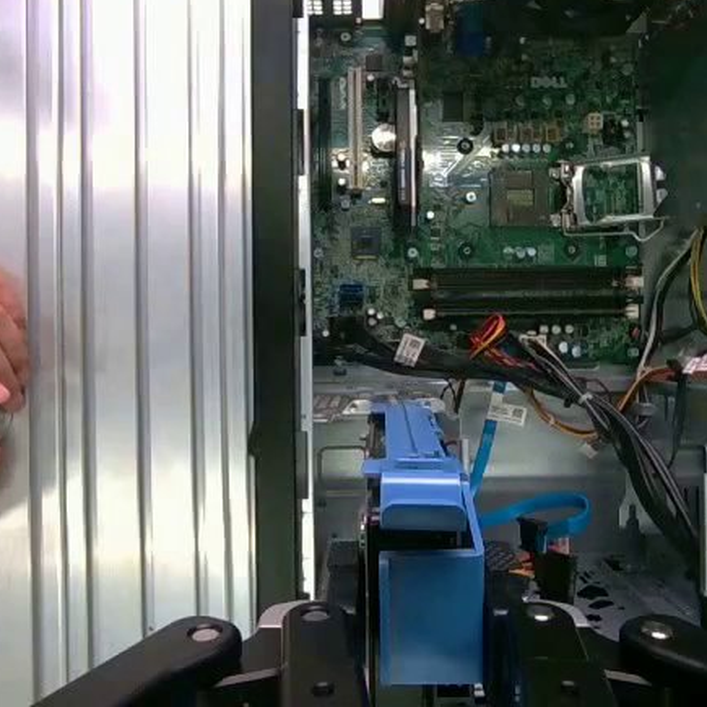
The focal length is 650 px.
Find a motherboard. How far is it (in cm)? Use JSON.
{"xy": [481, 177], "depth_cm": 45.9}
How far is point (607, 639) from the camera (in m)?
0.116
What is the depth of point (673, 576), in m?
0.424
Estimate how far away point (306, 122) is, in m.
0.308
